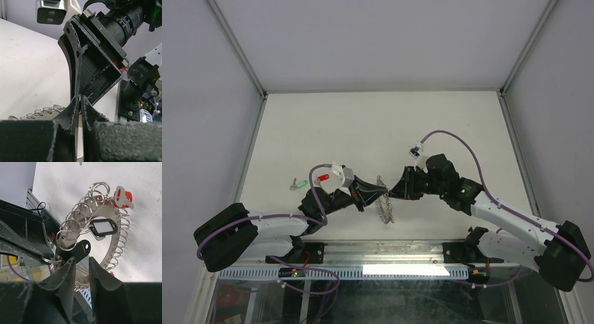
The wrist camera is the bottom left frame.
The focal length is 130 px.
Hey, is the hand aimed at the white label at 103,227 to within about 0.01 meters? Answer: no
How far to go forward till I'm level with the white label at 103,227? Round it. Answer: 5 centimeters
